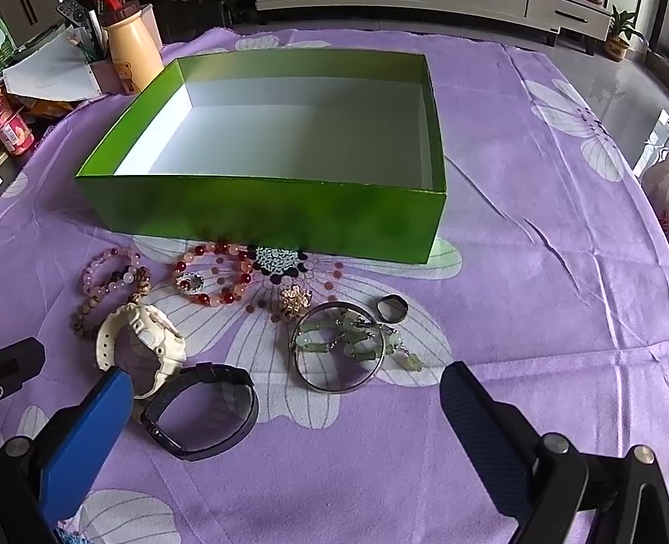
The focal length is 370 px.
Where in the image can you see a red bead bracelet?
(216, 272)

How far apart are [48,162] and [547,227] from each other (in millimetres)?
581

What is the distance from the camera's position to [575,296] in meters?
0.247

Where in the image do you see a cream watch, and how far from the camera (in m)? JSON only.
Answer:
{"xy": [145, 337], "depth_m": 0.197}

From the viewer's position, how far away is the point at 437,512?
0.573ft

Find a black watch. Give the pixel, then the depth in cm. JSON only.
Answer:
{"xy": [204, 412], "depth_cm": 21.0}

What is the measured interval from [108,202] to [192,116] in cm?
18.5

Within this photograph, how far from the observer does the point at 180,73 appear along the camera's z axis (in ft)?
1.152

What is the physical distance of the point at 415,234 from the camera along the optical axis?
240mm

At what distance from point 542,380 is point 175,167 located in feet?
1.212

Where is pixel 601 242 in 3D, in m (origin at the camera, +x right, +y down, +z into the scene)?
(0.251, -0.025, 0.275)

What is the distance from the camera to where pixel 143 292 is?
252 mm

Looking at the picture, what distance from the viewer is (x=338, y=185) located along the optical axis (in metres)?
0.211

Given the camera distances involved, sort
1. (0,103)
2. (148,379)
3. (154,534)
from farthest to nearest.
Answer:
(0,103) > (148,379) > (154,534)

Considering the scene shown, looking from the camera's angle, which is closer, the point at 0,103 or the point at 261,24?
the point at 0,103

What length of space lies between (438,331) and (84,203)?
1.159ft

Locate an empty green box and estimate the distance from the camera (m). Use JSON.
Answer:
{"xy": [270, 218], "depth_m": 0.246}

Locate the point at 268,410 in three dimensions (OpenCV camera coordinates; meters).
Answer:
(-0.039, 0.085, 0.212)

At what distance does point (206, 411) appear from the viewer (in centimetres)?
21.1

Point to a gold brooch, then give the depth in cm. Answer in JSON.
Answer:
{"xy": [294, 301], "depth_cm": 24.7}

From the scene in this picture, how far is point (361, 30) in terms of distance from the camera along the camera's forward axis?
51.9 centimetres

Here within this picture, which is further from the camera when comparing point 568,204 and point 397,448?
point 568,204

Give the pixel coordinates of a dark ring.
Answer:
[392,307]
